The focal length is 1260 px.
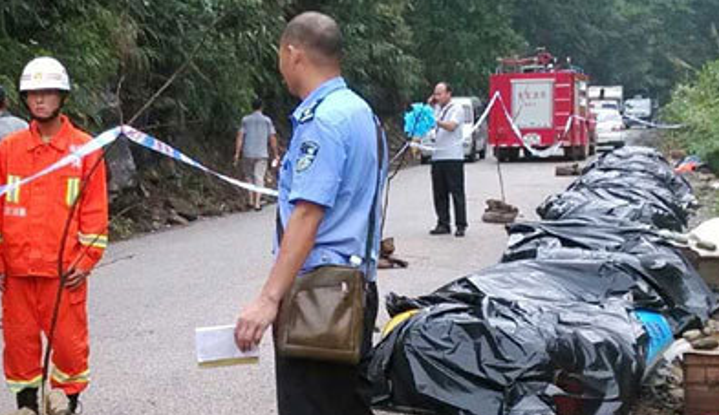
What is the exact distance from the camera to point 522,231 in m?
10.6

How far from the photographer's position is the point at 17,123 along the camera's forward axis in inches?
374

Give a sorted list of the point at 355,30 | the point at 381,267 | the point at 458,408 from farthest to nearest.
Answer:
the point at 355,30 > the point at 381,267 > the point at 458,408

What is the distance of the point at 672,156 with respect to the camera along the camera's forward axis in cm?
3065

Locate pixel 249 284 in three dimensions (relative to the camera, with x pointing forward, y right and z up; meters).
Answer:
(11.40, -0.99, -0.70)

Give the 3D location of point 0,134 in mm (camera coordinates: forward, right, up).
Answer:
(9623, -2793, 576)

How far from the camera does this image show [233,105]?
70.9ft

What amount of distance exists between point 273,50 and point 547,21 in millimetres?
28945

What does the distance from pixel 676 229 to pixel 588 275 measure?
525cm

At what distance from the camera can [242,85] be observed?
69.9 ft

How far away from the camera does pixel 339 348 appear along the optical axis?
13.2 feet

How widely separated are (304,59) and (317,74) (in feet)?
0.22

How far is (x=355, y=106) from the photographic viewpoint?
168 inches

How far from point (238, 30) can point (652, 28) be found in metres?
39.4

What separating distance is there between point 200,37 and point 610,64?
136 feet

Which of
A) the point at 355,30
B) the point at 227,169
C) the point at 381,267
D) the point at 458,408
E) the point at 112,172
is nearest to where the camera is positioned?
the point at 458,408

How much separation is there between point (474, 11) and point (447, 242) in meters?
23.5

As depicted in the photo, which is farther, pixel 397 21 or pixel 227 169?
pixel 397 21

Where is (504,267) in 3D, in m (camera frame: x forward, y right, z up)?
(8.66, 0.95, -0.41)

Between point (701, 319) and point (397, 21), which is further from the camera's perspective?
point (397, 21)

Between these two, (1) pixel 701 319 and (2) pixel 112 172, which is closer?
(1) pixel 701 319

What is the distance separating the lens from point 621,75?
5957 cm

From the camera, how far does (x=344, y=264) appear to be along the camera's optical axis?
423 cm
